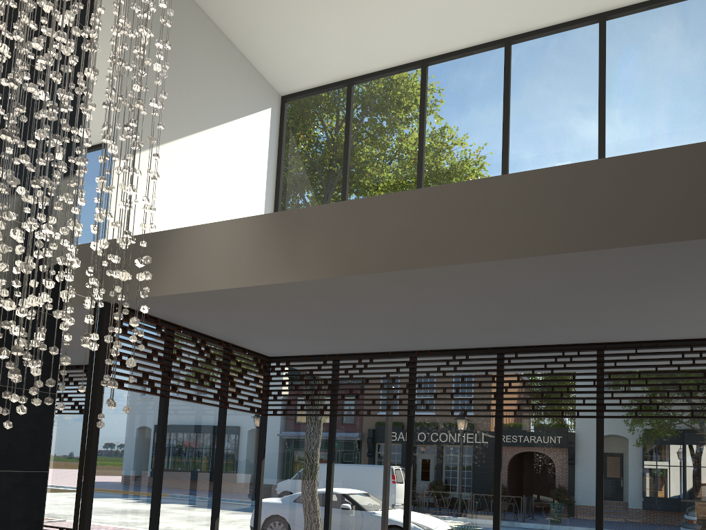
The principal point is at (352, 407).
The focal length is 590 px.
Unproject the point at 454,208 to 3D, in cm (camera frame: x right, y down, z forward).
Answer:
(59, -116, 347)

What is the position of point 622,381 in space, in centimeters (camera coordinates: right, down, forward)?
(233, -22, 512)

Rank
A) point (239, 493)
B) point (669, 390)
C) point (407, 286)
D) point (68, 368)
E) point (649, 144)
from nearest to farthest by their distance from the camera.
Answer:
point (407, 286) < point (68, 368) < point (669, 390) < point (649, 144) < point (239, 493)

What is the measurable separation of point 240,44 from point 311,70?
81 centimetres

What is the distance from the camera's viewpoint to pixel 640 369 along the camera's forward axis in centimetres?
507

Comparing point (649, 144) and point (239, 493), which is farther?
point (239, 493)

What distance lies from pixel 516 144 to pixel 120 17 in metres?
3.89

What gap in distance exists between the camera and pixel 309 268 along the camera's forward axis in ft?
12.6

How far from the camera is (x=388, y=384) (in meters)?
6.00

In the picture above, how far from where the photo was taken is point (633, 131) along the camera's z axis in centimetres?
532

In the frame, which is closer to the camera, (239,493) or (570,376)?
(570,376)

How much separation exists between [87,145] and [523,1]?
452cm

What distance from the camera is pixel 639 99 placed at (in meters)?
5.33

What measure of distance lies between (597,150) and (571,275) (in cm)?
266

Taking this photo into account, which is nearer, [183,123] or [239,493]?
[183,123]

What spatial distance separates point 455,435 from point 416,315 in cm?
157

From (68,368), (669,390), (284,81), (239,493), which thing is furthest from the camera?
(284,81)

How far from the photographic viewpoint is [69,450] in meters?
4.39

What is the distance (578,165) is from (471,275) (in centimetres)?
81

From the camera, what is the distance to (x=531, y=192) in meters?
3.29

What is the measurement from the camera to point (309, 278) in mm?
3838

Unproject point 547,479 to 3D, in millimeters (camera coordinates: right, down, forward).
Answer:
(1733, 640, 5289)

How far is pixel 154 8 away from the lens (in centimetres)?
347
